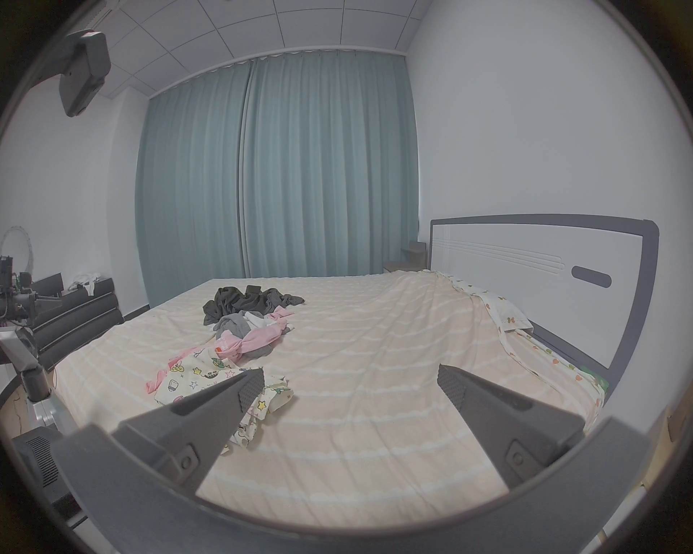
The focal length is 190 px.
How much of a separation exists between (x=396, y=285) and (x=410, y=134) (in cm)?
161.8

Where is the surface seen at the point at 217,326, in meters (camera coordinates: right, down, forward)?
(-0.467, 0.180, 0.583)

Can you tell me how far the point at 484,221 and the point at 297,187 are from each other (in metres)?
1.495

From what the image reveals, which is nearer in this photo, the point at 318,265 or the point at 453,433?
the point at 453,433

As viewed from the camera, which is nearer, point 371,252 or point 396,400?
point 396,400

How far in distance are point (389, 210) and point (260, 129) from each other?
4.967ft

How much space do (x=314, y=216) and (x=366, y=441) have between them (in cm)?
167.2

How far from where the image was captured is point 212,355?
0.405 meters

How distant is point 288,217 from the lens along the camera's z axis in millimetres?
1657

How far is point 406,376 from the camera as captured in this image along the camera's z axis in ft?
1.421

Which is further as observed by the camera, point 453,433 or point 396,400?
point 396,400

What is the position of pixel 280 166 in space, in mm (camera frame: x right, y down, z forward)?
(-607, -1029, 1530)

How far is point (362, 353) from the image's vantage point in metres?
0.540

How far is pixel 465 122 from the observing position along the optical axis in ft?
2.746

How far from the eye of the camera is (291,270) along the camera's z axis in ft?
5.807

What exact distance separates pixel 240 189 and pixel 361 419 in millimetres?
1967

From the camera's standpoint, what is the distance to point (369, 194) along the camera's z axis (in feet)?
5.486

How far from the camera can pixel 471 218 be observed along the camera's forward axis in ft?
3.130

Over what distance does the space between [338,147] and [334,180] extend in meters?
0.329

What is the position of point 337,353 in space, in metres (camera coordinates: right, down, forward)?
(-0.026, 0.232, 0.546)

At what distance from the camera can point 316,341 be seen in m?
0.613

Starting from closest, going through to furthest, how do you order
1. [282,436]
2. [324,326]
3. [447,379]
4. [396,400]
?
1. [447,379]
2. [282,436]
3. [396,400]
4. [324,326]

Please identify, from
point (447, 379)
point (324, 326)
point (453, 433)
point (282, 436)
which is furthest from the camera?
point (324, 326)
